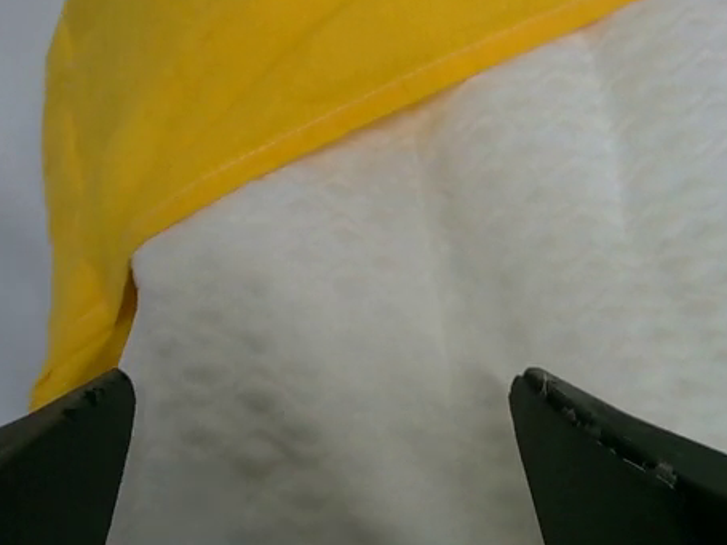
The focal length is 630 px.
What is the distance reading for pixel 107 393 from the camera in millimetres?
128

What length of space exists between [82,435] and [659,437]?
0.100 m

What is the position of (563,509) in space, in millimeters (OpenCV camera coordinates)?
(37, 44, 119)

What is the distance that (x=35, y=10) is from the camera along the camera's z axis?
34.7 centimetres

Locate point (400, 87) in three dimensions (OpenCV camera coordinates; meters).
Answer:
(0.011, -0.055, 0.187)

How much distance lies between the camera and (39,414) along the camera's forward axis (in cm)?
10.9

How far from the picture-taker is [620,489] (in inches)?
3.78

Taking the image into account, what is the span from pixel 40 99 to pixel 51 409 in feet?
0.855

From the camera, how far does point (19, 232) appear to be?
0.931 feet

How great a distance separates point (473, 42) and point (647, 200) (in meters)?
0.067

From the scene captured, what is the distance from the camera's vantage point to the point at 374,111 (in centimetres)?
18.7

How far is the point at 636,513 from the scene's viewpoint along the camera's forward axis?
0.092 meters

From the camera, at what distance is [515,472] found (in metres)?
0.156

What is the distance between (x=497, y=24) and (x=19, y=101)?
0.834ft

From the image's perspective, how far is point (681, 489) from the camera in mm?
81

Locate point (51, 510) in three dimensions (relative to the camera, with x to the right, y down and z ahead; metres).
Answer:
(-0.052, 0.040, 0.101)
